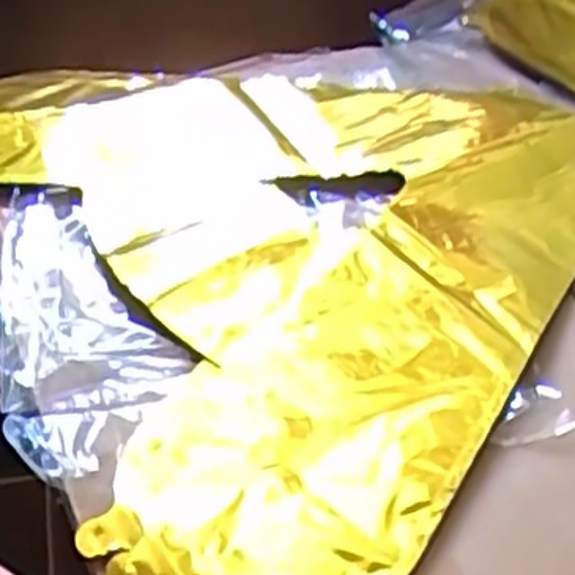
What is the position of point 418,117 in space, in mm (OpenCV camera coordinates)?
(79, -102, 581)

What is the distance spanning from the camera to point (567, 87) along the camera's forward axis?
0.631m

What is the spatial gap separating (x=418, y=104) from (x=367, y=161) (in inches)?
3.24

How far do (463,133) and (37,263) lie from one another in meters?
0.257

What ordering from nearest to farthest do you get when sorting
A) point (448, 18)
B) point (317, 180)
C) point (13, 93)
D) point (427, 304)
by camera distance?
point (427, 304)
point (317, 180)
point (13, 93)
point (448, 18)

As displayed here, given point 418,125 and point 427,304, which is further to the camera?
point 418,125

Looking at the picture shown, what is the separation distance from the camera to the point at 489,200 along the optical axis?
510mm

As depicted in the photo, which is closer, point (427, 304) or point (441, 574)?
point (441, 574)

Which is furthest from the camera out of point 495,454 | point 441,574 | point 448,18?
point 448,18

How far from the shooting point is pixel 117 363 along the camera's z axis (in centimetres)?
41.8

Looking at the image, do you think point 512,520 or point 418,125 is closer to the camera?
point 512,520

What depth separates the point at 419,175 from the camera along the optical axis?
1.723ft

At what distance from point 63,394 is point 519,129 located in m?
0.317

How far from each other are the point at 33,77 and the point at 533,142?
308mm

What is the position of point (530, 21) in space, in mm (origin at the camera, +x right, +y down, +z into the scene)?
(188, -205, 754)

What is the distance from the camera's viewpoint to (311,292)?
454 mm

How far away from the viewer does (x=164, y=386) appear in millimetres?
407

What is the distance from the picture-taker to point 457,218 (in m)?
0.489

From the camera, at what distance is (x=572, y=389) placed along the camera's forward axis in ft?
1.340

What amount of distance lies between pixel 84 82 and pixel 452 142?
23.2cm

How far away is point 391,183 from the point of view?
519 mm

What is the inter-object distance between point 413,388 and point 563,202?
0.582 ft

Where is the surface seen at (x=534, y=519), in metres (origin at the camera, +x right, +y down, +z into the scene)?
(0.095, 0.089, 0.359)
